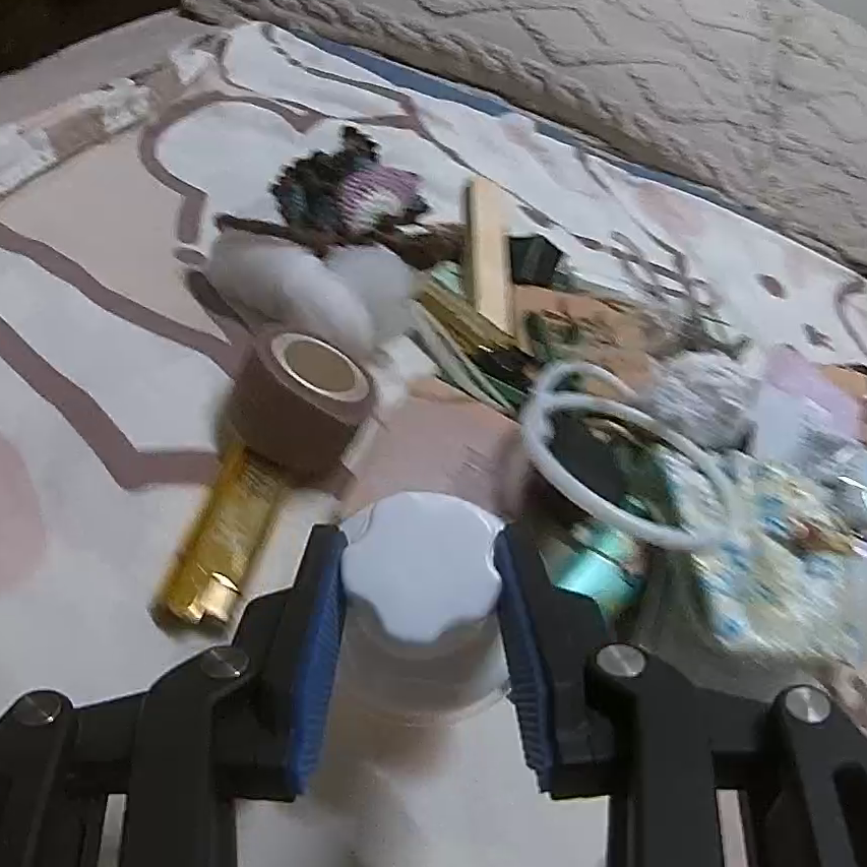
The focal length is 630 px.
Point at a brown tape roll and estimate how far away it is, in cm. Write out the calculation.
Location: (300, 400)
Edge pixels: (241, 369), (354, 435)
Size in the image = sqrt((354 - 241)**2 + (435 - 369)**2) = 131 px
Real size ~ 3.7 cm
Depth = focal length * real size / size in the image = 630 * 3.7 / 131 = 17.8 cm
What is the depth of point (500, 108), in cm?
49.9
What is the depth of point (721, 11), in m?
0.60
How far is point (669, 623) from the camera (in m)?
0.18
